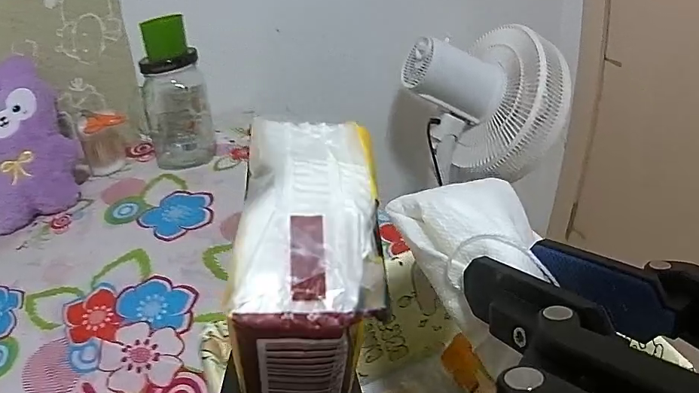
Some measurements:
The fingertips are 14.9 centimeters off the tabletop.
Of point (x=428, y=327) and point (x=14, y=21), point (x=14, y=21) is higher.
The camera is 25.5 centimeters above the tabletop.
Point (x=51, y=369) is 0.0 centimeters above the tabletop.
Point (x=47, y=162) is 6.3 centimeters above the tabletop.
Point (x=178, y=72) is 12.1 centimeters above the tabletop.
